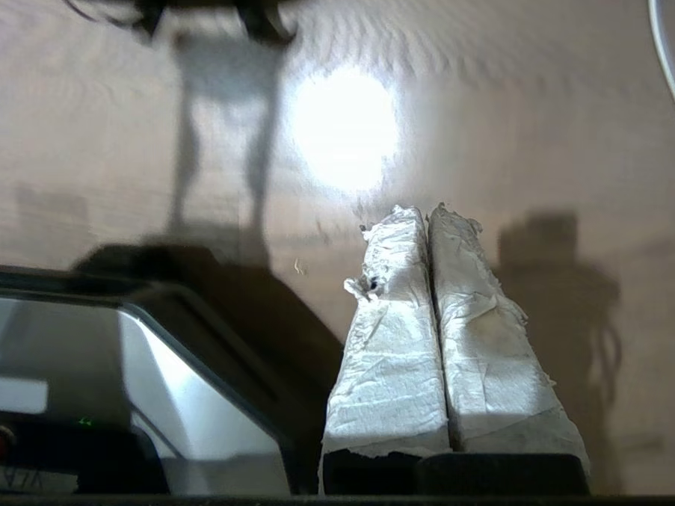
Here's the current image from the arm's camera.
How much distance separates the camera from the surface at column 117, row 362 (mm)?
~379 mm

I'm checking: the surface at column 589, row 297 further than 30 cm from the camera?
Yes

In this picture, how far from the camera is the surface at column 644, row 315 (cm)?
~53.1 cm

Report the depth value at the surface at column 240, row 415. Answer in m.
~0.380 m

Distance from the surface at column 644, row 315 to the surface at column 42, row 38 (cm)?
~78.8 cm

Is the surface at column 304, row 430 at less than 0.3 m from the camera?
No

